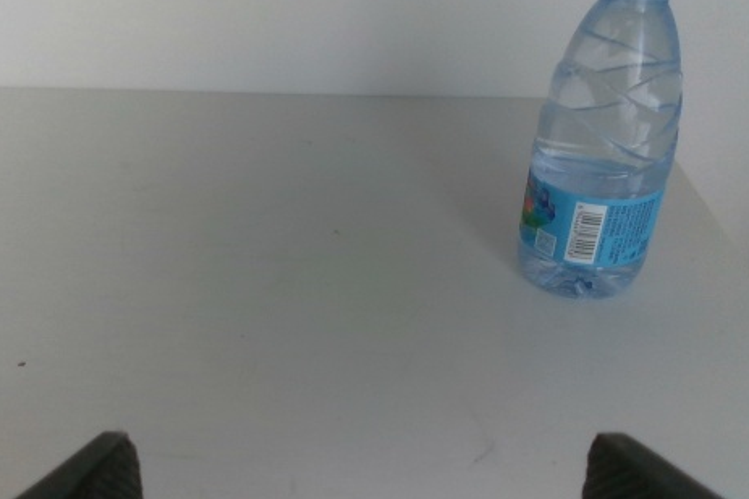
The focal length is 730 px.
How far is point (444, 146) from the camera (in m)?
0.556
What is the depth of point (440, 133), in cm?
57.5
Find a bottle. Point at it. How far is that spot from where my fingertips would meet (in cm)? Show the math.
Where the fingertips would meet: pixel (367, 481), depth ≈ 11.9 cm
Bottle: pixel (609, 117), depth ≈ 32.7 cm
Ahead = object depth − fingertip depth = 32.7 − 11.9 = 20.8 cm
Right of the fingertips ≈ 11.9 cm
Down from the fingertips ≈ -10.6 cm
Distance = √(ahead² + right² + down²) = √(20.8² + 11.9² + (-10.6)²) = 26.2 cm
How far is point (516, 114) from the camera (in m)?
0.605
